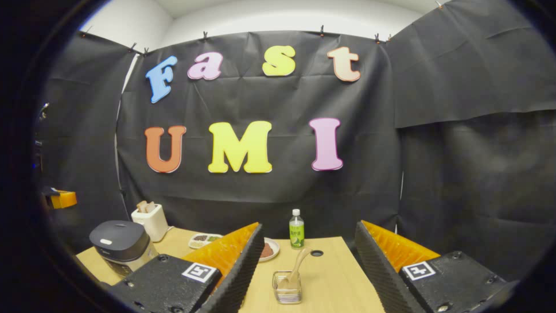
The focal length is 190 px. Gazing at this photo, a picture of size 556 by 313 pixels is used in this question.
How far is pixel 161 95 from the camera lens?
986mm

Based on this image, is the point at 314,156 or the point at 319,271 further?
the point at 314,156

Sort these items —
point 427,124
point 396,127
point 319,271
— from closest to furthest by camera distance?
point 319,271 < point 427,124 < point 396,127

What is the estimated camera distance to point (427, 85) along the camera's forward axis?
668 millimetres

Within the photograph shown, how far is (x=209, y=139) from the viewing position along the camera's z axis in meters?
1.013

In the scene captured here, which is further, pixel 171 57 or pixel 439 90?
pixel 171 57

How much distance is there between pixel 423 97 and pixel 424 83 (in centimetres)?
9.4

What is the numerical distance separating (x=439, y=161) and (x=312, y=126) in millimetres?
729

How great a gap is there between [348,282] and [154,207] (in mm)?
970

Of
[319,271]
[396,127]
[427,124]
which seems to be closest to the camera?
[319,271]

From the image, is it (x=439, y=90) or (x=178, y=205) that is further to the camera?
(x=178, y=205)

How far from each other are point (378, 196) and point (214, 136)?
3.435 ft

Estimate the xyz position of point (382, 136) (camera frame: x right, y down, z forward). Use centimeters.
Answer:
(61.6, -13.6, 96.7)

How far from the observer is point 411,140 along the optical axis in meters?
0.862

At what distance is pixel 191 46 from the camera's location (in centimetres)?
99.4

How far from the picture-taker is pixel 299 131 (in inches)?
40.62

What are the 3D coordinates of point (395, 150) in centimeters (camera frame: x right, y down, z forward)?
(69.7, -3.7, 94.8)

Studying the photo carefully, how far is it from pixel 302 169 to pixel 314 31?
3.614ft

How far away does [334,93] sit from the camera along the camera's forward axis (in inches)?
40.04

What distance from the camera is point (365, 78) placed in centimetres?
97.2

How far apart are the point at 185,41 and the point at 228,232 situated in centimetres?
151.3

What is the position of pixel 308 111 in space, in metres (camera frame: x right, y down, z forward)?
(0.174, -0.297, 1.026)

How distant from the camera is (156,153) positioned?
97.8cm
